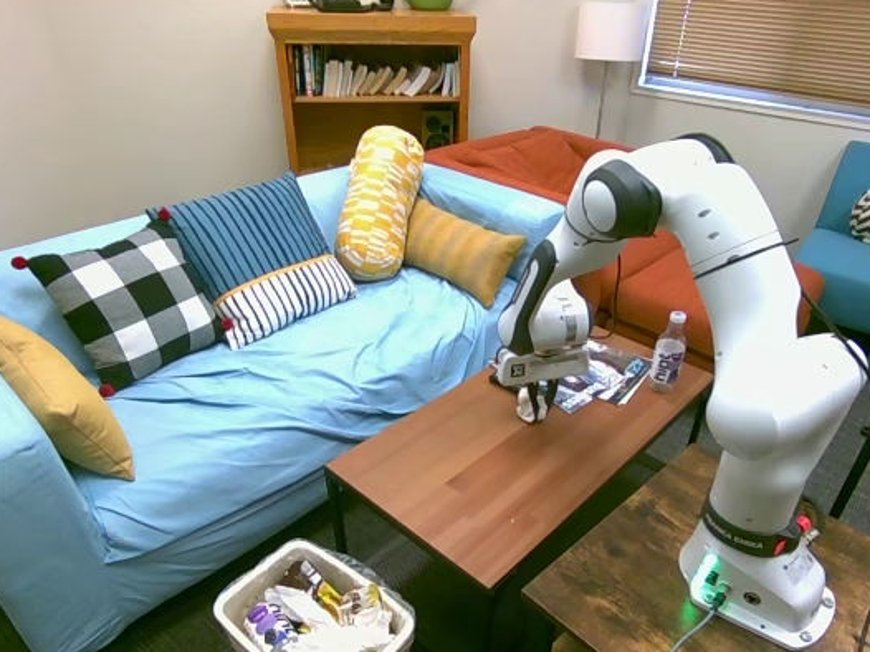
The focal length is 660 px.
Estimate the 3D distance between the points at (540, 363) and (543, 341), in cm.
18.6
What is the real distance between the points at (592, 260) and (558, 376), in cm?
39.8
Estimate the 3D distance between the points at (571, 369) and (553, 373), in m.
0.041
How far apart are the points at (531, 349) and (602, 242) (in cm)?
25.3
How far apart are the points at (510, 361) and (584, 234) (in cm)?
39.3
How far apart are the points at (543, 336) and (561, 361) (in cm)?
20.9
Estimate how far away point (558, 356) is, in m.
1.380
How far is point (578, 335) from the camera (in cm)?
121.9
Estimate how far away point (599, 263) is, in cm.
105.9
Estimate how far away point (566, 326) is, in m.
1.202
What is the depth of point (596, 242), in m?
1.020
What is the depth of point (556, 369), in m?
1.394
